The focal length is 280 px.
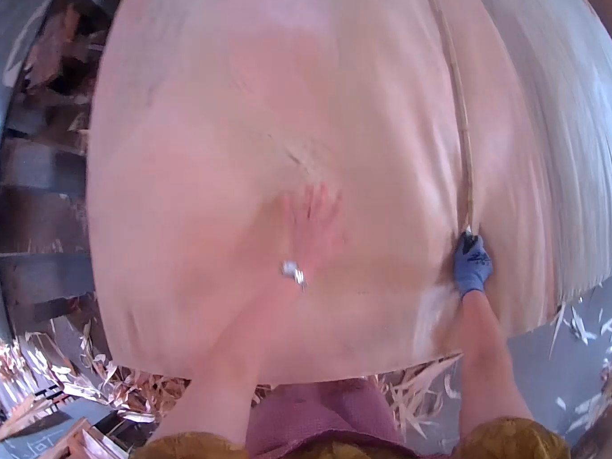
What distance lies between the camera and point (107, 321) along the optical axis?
0.634m

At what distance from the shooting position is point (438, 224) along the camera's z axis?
21.93 inches

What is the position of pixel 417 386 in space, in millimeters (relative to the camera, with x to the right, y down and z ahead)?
(533, 768, 1094)

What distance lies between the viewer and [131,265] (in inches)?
23.49

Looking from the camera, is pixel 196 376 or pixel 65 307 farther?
pixel 65 307

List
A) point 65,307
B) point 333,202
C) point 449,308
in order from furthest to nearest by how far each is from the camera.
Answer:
point 65,307 → point 449,308 → point 333,202

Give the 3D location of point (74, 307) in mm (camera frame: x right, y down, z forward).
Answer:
(-1484, 541, 1247)

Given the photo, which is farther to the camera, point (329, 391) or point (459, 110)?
point (329, 391)

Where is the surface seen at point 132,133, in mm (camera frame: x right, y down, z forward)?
(-465, -248, 597)

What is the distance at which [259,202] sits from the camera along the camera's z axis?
54.9 centimetres

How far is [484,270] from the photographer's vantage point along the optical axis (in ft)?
1.726

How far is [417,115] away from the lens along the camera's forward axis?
53.4 cm

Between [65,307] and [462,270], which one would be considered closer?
[462,270]

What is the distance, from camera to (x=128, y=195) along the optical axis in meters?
0.605

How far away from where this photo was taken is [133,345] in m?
0.603

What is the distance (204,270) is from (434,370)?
1132 millimetres

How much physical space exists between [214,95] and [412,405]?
151.5 cm

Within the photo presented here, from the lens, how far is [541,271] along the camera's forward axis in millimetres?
527

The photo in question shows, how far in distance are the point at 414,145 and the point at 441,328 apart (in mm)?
434

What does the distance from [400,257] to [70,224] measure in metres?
1.856

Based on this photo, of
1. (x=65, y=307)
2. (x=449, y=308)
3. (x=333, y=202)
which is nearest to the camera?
(x=333, y=202)

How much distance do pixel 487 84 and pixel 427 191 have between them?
0.376m

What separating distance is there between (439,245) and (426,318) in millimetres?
171
